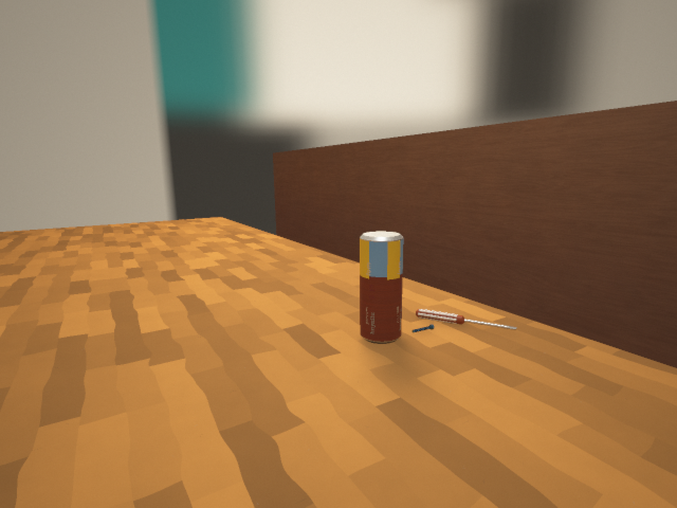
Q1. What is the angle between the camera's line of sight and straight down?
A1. roughly 78 deg

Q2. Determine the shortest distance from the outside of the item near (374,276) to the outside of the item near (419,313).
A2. roughly 5.9 cm

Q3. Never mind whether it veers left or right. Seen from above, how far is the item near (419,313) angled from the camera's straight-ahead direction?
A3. roughly 61 deg

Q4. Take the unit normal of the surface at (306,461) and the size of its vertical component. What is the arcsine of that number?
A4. roughly 90 deg

